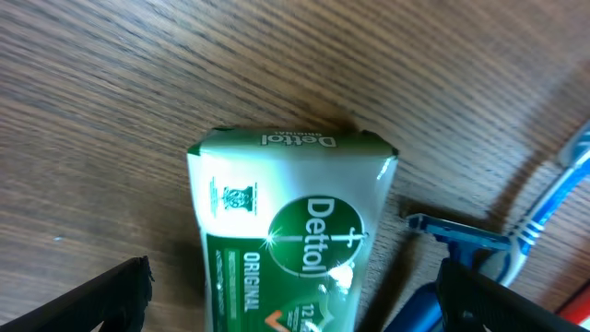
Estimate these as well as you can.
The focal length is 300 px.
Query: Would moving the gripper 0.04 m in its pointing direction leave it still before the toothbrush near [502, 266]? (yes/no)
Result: no
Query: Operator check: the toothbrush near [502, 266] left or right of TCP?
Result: right
